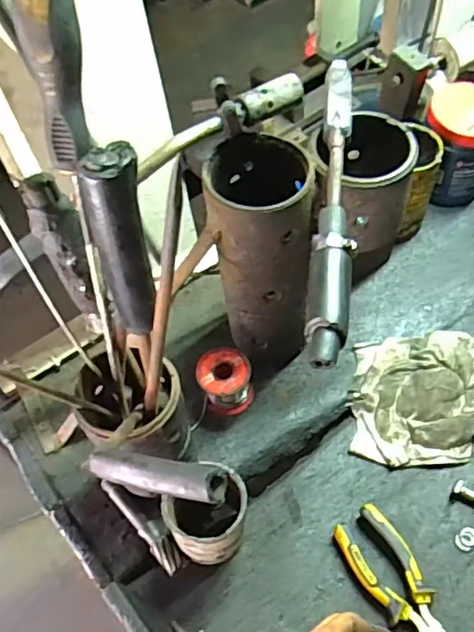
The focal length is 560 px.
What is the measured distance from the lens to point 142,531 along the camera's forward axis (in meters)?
0.522

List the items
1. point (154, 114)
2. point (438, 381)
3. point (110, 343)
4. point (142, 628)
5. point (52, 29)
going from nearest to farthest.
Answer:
point (52, 29) < point (110, 343) < point (142, 628) < point (438, 381) < point (154, 114)

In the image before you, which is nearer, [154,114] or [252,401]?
[252,401]

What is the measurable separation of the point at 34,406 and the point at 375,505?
373 mm

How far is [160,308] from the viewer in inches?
13.88

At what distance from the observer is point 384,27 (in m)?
1.564

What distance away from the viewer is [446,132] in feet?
2.201

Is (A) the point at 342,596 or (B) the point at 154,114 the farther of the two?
(B) the point at 154,114

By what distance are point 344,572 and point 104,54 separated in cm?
58.6

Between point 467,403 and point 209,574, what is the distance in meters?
0.319

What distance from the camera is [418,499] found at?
54.3cm

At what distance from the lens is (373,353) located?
628 mm

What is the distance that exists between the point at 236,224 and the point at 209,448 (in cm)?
24.4

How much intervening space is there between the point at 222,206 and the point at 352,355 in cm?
25.6

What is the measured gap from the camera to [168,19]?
249.4 centimetres

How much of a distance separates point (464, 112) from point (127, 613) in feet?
2.145

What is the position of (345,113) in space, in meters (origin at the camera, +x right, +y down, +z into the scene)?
(0.089, -0.160, 0.477)

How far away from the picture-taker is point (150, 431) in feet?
1.359

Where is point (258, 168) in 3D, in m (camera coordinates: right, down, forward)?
(0.020, -0.126, 0.514)

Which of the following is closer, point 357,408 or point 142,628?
point 142,628

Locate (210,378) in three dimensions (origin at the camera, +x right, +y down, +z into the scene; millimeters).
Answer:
(-26, 65, 572)

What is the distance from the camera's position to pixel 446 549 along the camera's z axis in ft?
1.684

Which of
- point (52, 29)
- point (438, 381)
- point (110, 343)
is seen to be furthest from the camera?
point (438, 381)
